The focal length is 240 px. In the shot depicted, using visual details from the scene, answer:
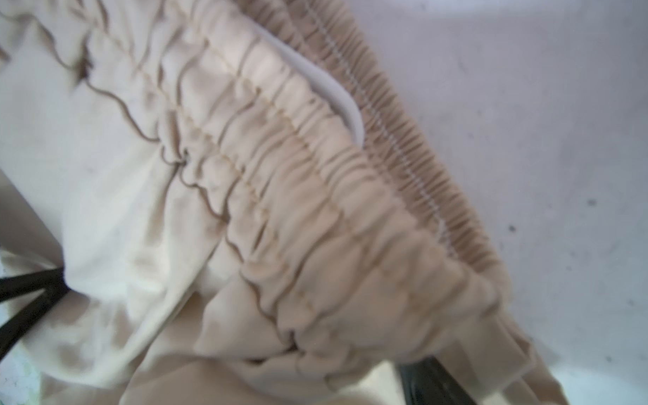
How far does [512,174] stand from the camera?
0.083 metres

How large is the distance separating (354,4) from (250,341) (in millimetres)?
114

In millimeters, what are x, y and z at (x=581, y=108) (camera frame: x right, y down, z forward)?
(79, -27, 75)

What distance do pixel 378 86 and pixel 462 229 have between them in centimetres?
5.6

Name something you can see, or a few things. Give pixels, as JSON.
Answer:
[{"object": "gathered waistband", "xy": [300, 179]}]

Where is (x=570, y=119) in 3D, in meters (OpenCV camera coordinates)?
(0.077, -0.024, 0.076)

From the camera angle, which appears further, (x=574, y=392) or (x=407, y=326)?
(x=574, y=392)

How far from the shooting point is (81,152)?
8.8 centimetres

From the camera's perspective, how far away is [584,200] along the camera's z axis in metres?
0.079

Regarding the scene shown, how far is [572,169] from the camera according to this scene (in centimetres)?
7.8

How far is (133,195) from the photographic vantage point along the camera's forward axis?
0.084 metres

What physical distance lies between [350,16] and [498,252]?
0.095 m

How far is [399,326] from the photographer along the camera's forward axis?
0.229 feet

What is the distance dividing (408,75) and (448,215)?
48mm

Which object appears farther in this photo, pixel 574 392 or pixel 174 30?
pixel 574 392

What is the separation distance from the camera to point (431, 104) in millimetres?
85

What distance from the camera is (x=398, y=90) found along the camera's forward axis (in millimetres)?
87
